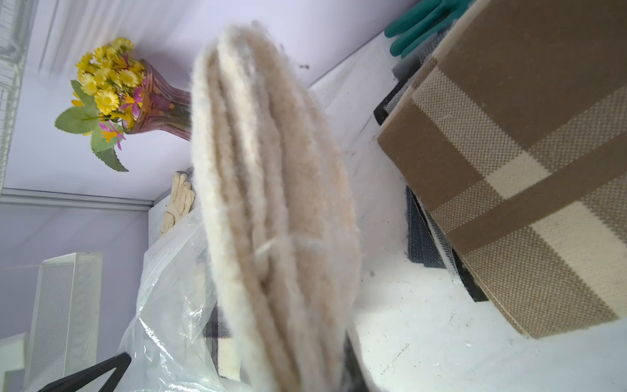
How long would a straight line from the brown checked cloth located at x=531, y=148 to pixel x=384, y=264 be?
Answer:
0.193 m
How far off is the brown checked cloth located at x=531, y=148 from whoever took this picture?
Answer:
0.172 m
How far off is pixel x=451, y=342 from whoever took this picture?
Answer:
0.261 m
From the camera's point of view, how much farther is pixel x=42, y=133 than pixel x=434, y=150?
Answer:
0.225 m
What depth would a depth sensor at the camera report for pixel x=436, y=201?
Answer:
0.225 m
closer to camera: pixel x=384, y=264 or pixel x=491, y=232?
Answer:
Pixel x=491, y=232
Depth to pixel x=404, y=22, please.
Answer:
0.306 m
